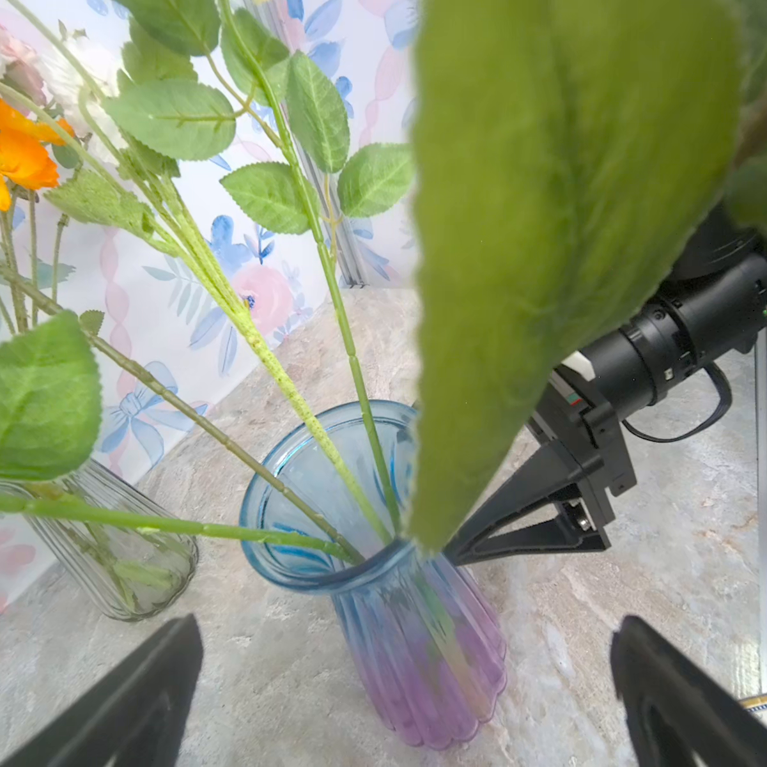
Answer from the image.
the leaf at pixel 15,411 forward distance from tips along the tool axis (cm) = 3
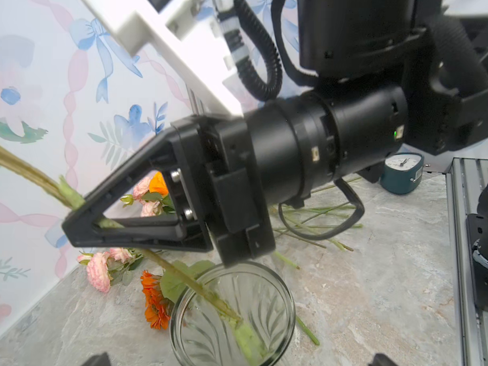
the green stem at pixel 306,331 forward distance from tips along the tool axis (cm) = 22
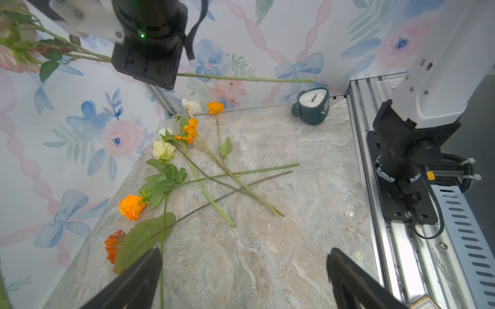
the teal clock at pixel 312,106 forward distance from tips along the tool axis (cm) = 40
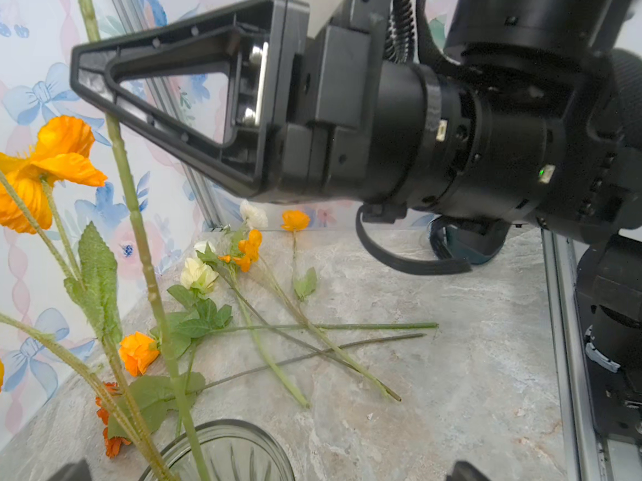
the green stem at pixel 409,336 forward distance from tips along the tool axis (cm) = 34
